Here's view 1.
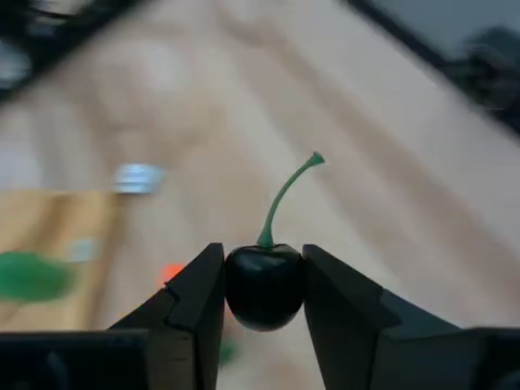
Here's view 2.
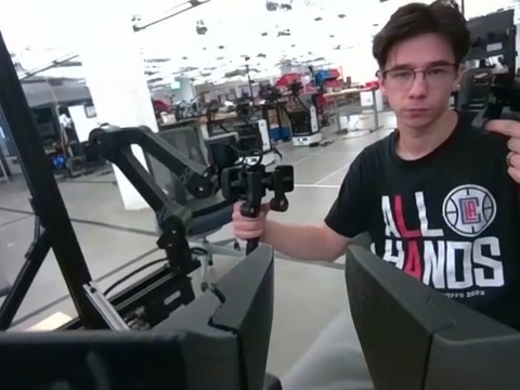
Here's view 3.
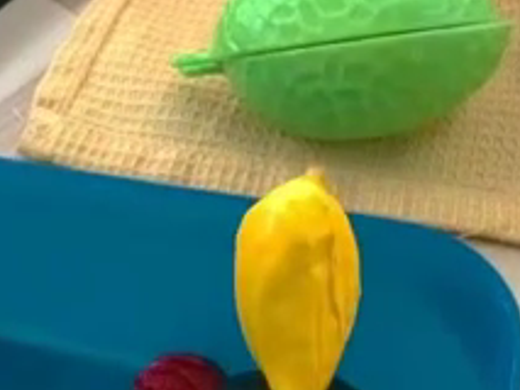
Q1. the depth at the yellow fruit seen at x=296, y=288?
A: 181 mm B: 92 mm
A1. B

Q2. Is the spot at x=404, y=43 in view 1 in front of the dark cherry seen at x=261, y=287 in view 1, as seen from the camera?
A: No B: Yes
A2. A

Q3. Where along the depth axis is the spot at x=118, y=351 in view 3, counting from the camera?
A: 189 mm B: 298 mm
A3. A

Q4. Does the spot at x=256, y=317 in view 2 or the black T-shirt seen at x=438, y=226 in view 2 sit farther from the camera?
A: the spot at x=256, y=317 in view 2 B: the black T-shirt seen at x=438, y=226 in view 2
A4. B

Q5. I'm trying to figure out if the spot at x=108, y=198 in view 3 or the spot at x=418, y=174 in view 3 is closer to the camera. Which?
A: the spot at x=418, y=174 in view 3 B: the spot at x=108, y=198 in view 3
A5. B

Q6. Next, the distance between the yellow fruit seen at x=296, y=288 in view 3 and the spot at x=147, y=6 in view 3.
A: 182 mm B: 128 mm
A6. A

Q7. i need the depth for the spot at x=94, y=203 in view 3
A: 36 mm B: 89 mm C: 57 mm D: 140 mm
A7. D

